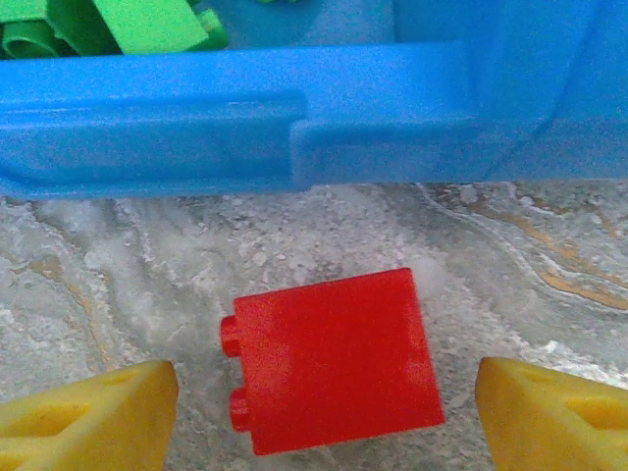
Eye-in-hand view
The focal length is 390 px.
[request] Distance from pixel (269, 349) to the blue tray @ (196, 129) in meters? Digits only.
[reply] 0.045
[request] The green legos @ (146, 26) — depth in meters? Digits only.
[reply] 0.089
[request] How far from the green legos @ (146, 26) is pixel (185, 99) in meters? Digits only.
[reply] 0.041
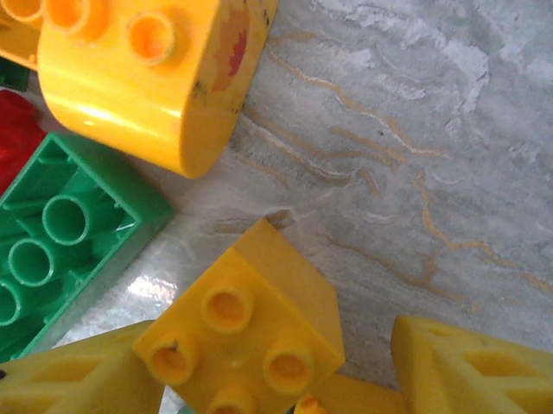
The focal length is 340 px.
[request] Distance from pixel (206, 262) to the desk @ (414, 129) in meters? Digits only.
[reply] 0.073
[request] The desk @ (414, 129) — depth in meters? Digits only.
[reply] 0.093
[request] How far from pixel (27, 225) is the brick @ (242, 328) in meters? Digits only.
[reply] 0.069
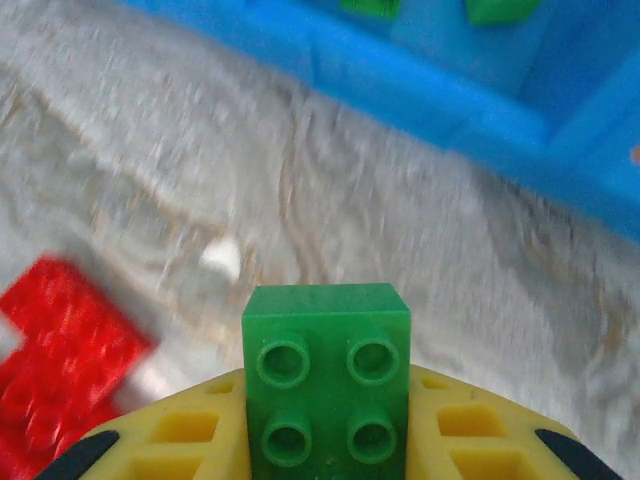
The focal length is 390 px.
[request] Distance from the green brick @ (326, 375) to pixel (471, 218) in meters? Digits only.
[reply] 0.152
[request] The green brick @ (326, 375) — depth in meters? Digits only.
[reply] 0.075
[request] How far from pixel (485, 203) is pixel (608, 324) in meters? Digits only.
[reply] 0.087
